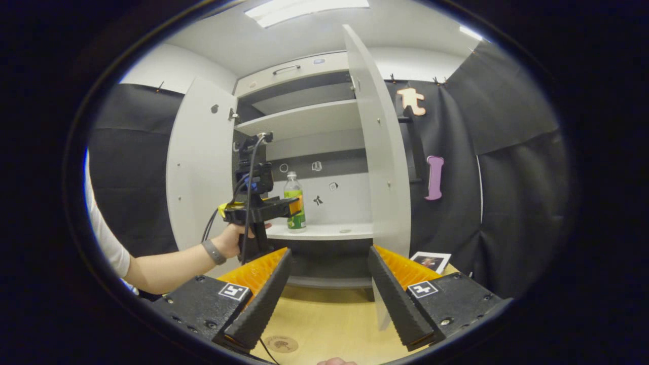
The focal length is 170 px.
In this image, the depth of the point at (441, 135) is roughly 756 mm.
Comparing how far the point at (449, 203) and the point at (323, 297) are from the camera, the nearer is the point at (323, 297).
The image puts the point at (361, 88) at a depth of 276 mm.
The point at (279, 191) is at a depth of 770 mm.
